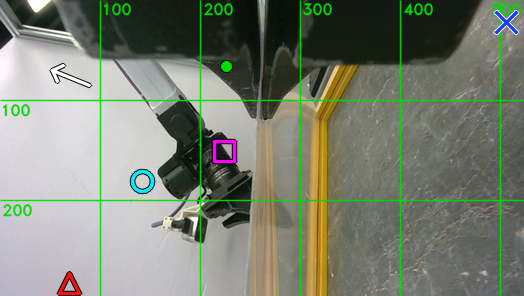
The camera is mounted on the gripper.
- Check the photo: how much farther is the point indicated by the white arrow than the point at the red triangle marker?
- Roughly 28.7 centimeters
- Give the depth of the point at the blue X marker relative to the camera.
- Roughly 13.0 centimeters
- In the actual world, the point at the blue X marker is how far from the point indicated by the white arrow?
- Roughly 101.0 centimeters
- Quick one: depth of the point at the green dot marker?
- Roughly 7.8 centimeters
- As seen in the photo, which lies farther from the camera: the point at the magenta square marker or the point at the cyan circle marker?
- The point at the cyan circle marker
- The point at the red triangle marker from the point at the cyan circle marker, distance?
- Roughly 23.8 centimeters
